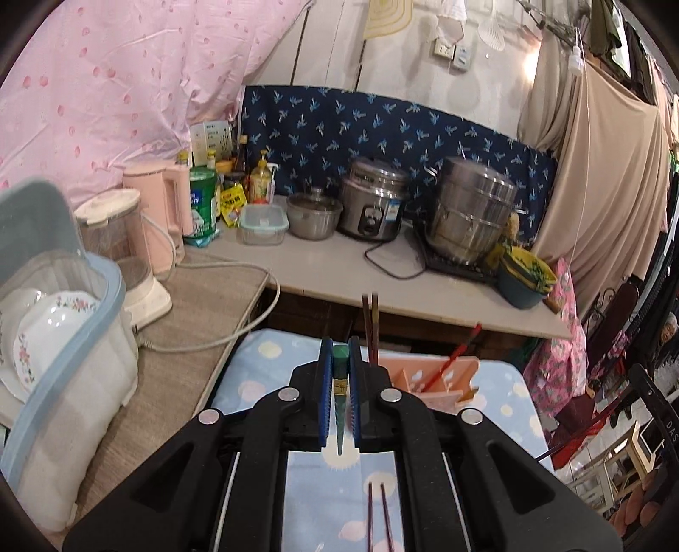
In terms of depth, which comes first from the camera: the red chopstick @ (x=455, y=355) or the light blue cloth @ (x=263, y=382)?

the red chopstick

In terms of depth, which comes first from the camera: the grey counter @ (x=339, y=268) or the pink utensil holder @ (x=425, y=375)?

the pink utensil holder

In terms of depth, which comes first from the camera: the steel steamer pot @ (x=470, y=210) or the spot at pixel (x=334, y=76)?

the steel steamer pot @ (x=470, y=210)

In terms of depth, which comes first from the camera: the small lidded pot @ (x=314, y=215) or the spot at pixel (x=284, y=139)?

the small lidded pot @ (x=314, y=215)

